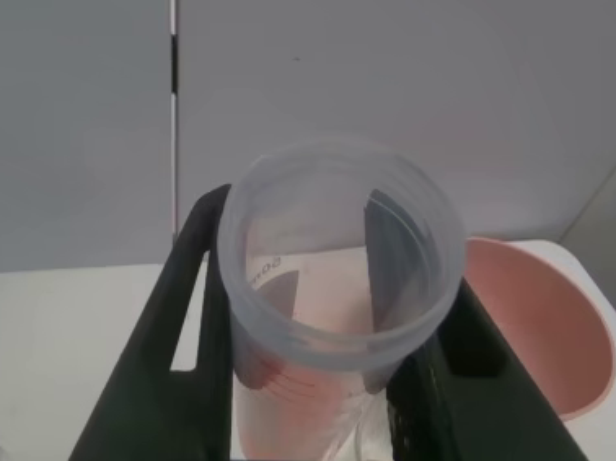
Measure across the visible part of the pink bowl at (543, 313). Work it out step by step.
Real size ≈ 13.5 cm
Edges: (493, 239), (602, 399)
Apparent size = sqrt((602 - 493)^2 + (399 - 239)^2) = 194 px
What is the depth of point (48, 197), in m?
0.389
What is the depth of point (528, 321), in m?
0.419
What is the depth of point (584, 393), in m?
0.354
